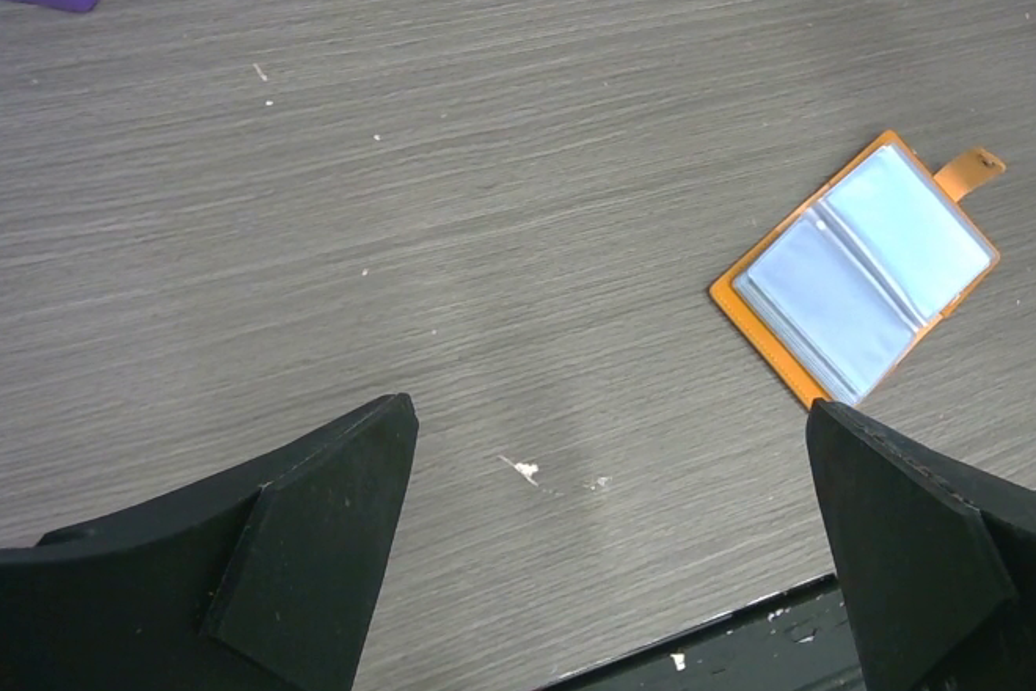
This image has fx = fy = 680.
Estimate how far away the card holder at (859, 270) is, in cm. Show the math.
Real size ≈ 17.8 cm
Opposite edges: (765, 361), (994, 157)
Apparent size = √((994 - 765)² + (361 - 157)²) = 307 px
Depth = focal length · real size / apparent size = 680 · 17.8 / 307 = 39.4 cm
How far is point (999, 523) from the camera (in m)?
0.076
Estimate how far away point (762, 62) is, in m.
0.409
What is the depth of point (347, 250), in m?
0.340
